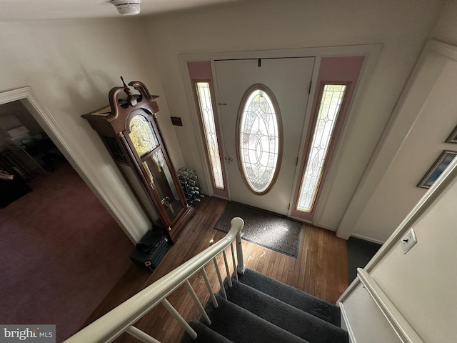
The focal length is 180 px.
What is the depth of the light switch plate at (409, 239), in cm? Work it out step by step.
Opposite edges: (411, 228), (404, 253)
True size: about 13.6 cm
Apparent size = sqrt((411 - 404)^2 + (253 - 228)^2) = 26 px
Distance from the camera = focal length * true size / apparent size = 180 * 13.6 / 26 = 94.2 cm
